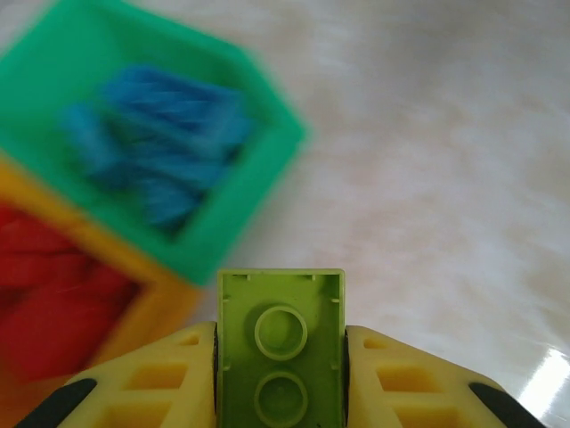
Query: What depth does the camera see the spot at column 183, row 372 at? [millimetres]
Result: ~68 millimeters
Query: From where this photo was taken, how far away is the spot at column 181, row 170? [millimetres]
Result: ~207 millimeters
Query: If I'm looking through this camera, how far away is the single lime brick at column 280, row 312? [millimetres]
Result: ~85 millimeters
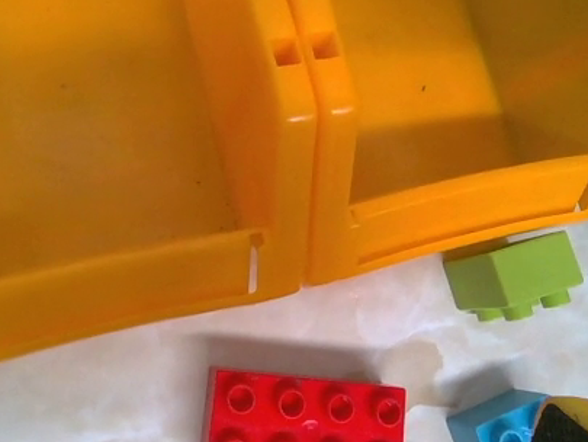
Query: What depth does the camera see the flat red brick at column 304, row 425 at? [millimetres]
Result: ~180 millimeters
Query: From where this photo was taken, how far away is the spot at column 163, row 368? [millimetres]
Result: ~191 millimeters
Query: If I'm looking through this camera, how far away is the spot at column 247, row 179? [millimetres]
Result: ~177 millimeters
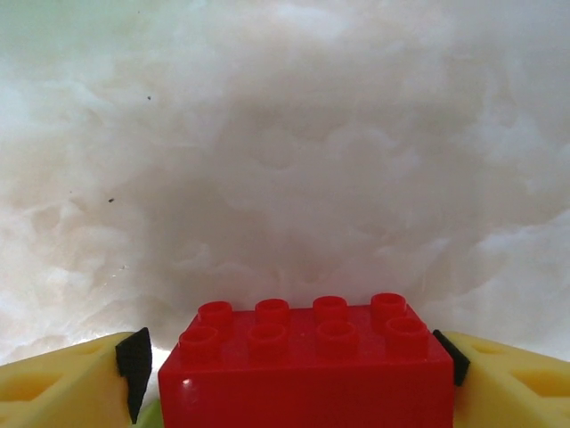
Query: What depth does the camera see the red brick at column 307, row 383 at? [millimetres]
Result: ~73 millimeters
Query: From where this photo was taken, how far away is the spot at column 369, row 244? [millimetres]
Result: ~102 millimeters
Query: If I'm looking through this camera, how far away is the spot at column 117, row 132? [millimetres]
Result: ~99 millimeters
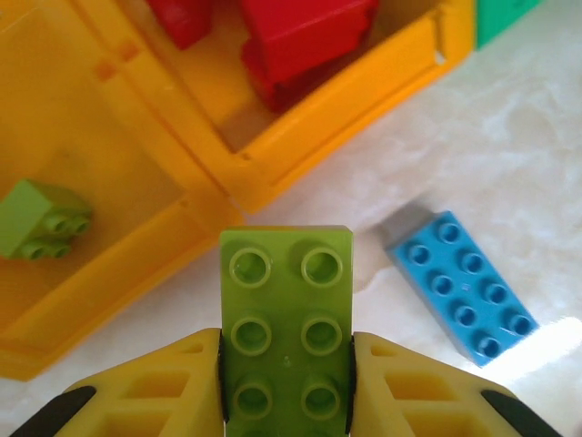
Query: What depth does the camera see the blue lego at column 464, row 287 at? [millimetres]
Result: ~155 millimeters
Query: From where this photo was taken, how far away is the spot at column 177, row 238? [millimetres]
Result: ~143 millimeters
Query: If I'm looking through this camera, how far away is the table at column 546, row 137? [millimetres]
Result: ~176 millimeters
